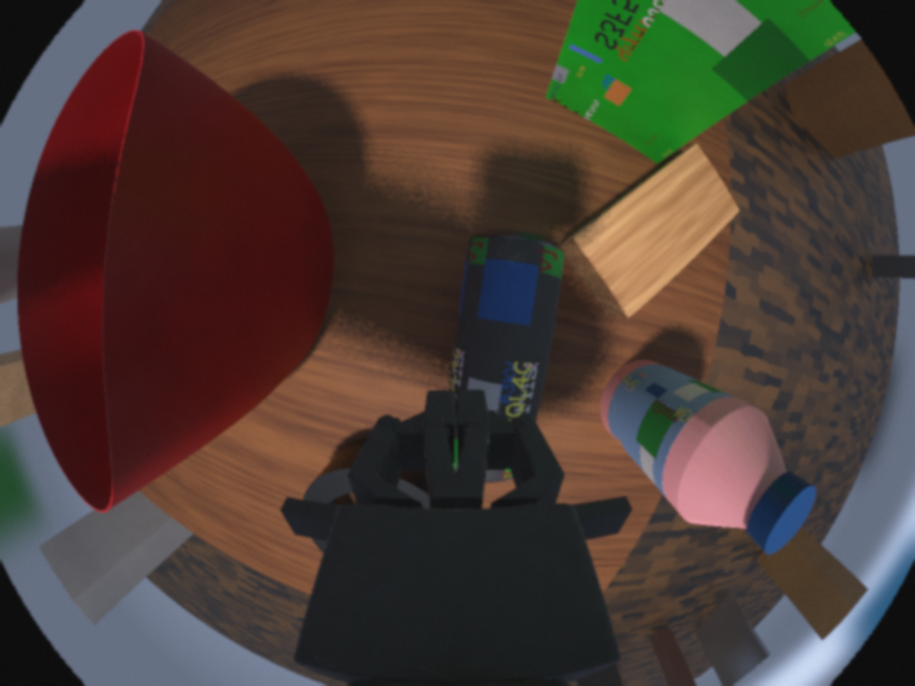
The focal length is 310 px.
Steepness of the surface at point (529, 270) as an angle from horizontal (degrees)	11 deg
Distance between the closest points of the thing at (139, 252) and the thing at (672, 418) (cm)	18.5 cm
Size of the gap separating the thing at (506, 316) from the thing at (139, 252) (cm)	8.3 cm
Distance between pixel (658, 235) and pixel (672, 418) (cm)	10.4 cm
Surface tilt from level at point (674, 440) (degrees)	89 deg
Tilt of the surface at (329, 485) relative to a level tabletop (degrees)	0 deg
